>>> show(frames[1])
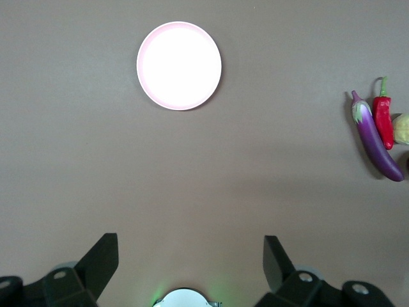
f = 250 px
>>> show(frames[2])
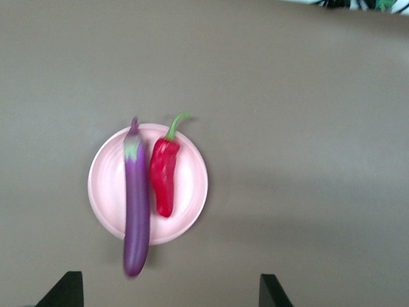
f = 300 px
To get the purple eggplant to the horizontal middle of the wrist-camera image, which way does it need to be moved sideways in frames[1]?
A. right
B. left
B.
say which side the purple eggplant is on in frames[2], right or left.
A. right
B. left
B.
